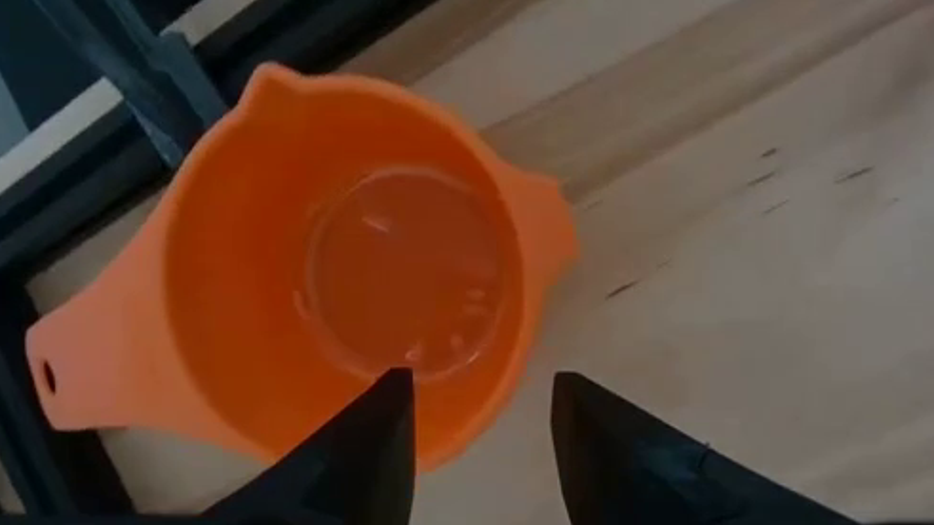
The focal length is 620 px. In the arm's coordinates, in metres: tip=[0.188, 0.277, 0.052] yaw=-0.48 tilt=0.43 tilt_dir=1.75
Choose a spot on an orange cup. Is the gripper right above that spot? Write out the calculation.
Orange cup: pixel (349, 252)
Where the gripper would land: (538, 365)
Offset right in the picture ≈ -0.048 m
Offset up in the picture ≈ 0.031 m
Picture right, in the arm's axes = (cos(yaw), sin(yaw)) = (cos(-0.48), sin(-0.48)) = (0.887, -0.462)
Picture up, in the arm's axes = (-sin(yaw), cos(yaw)) = (0.462, 0.887)
Move = offset right × picture right + offset up × picture up = -0.048 × (0.887, -0.462) + 0.031 × (0.462, 0.887) = (-0.028, 0.050) m
Target = tip + move = (0.188, 0.277) + (-0.028, 0.050) = (0.160, 0.327) m
Length of the move = √((-0.028)² + 0.050²) = 0.057 m
Lined up (within 0.02 m)? 0.057 ≥ 0.02, so no
